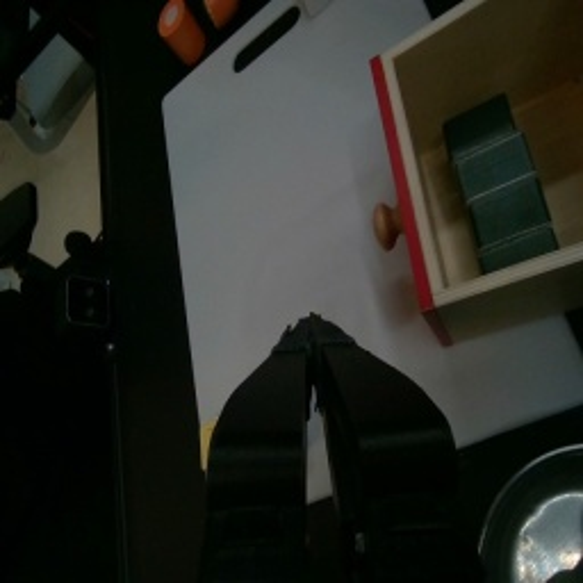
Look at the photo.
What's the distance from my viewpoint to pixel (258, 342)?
Approximately 308 mm.
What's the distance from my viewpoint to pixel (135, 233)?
Approximately 412 mm.
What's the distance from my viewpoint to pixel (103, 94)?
Approximately 504 mm.
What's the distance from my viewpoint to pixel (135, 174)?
Approximately 435 mm.
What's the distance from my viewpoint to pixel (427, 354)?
Approximately 250 mm.
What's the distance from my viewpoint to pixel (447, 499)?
Approximately 71 mm.
